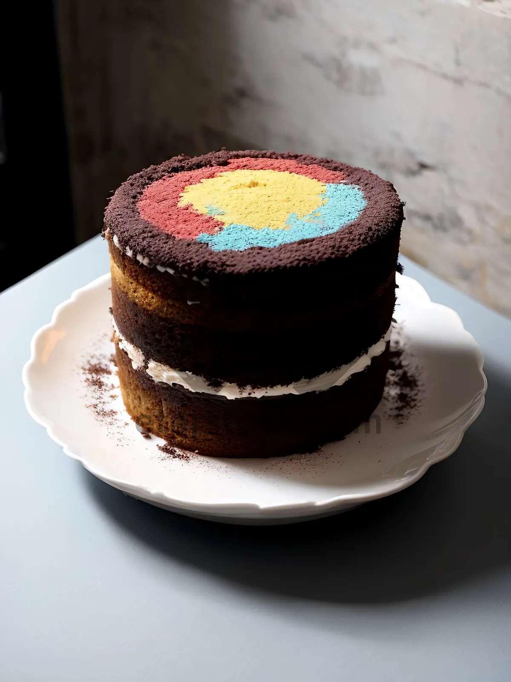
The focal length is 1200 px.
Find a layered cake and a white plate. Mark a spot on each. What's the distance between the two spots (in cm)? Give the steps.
Layered cake: pixel (254, 299), depth ~ 61.3 cm
White plate: pixel (272, 476), depth ~ 65.0 cm
Difference in the image plane ~ 9.5 cm
Depth difference = 65.0 - 61.3 = 3.7 cm
Total distance = sqrt(difference in the image plane**2 + depth difference**2) = sqrt(9.5**2 + 3.7**2) = 10.2 cm
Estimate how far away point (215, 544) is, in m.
0.626
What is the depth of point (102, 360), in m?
0.738
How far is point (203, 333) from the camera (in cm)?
63.0
